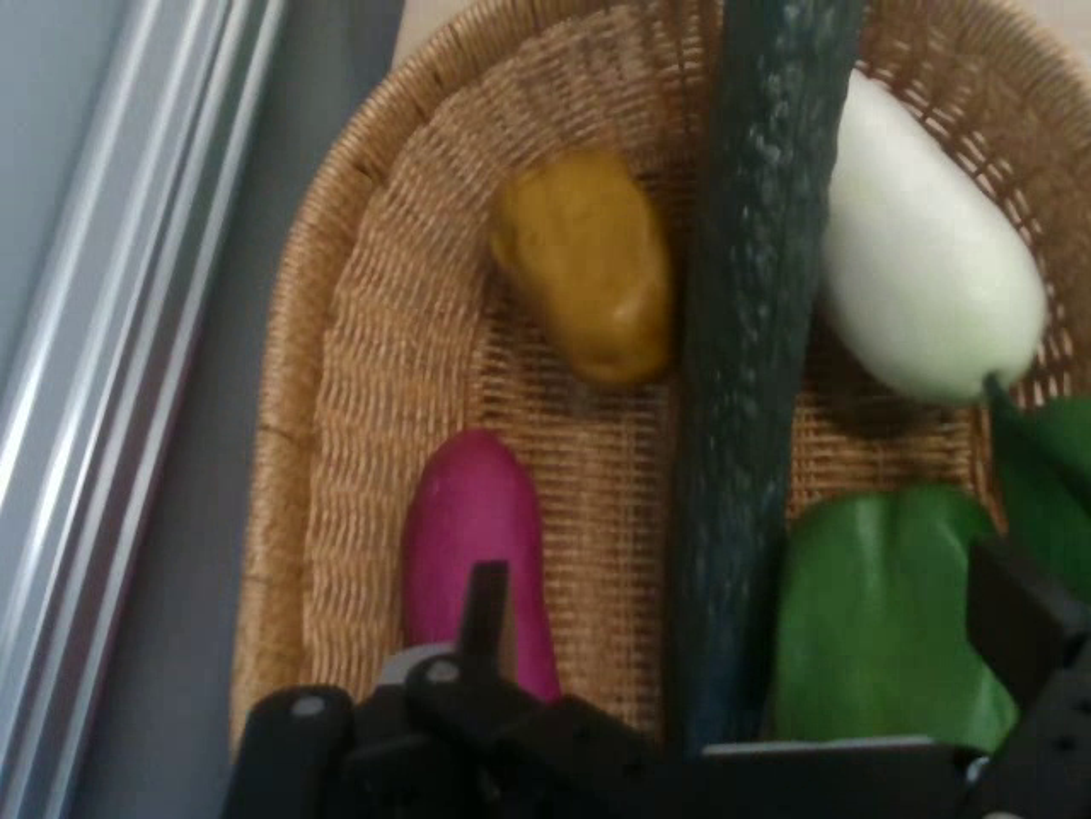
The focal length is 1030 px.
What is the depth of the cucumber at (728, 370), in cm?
29.9
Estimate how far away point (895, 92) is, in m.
0.350
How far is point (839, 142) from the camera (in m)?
0.316
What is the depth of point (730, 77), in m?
0.303
